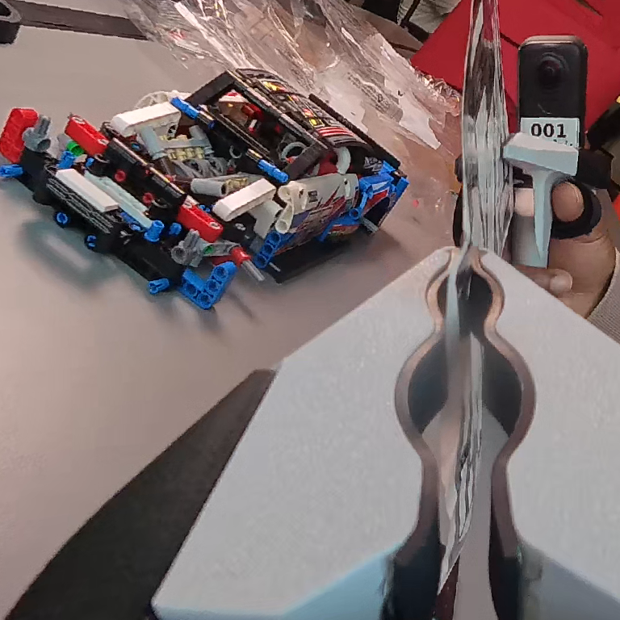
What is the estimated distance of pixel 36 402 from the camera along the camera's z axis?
233 mm

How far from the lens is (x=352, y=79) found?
0.584 m

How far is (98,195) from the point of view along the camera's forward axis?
0.968 feet

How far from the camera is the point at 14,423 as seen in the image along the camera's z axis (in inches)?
8.75

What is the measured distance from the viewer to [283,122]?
37.8 centimetres

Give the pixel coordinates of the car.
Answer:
(206, 176)

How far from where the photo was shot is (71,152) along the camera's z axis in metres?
0.340

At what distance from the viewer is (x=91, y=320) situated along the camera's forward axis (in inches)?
10.85

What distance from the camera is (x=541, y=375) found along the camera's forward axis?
0.295ft
